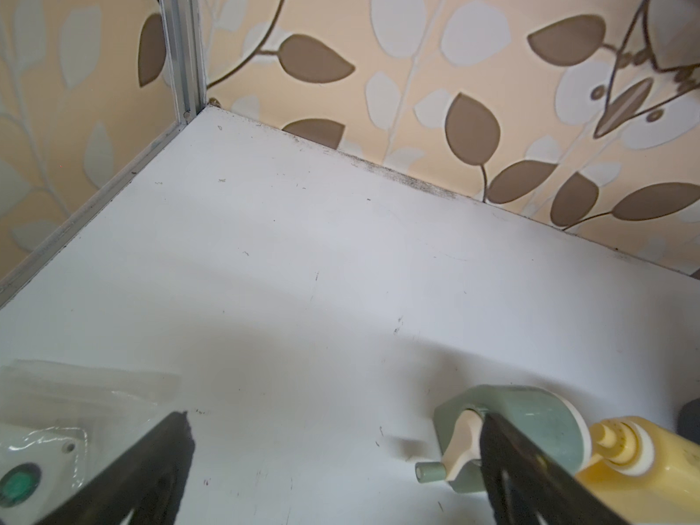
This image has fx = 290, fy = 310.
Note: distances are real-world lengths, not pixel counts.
Measured point to point, the point at <465, 332> and the point at <620, 51> are 37.1 centimeters apart.
The camera sees the point at <597, 396> at a depth of 32.2 centimeters.
Weighing the point at <643, 389> against the point at <81, 56> for camera distance, the nearer is the point at <81, 56>.
